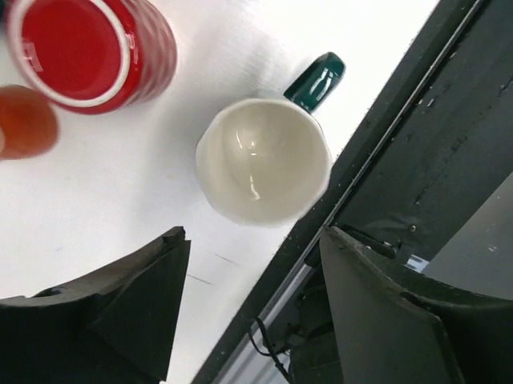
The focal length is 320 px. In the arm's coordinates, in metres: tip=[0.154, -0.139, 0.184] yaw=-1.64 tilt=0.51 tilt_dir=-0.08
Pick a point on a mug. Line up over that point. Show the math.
Mug: at (264, 158)
Where the gripper would land: (256, 152)
Error right in the image ~ 0.007 m
Error up in the image ~ -0.006 m
Image right, in the arm's axes = (cos(yaw), sin(yaw)) = (cos(-1.64), sin(-1.64)) = (-0.069, -0.998)
Image up, in the arm's axes = (-sin(yaw), cos(yaw)) = (0.998, -0.069)
Move = error right * image right + error up * image up = 0.007 * (-0.069, -0.998) + (-0.006) * (0.998, -0.069) = (-0.006, -0.007) m
Target = tip + move = (0.154, -0.139) + (-0.006, -0.007) = (0.148, -0.146) m
Distance to move = sqrt((-0.006)**2 + (-0.007)**2) = 0.009 m
Lined up before the move (within 0.02 m)? 0.009 < 0.02, so yes
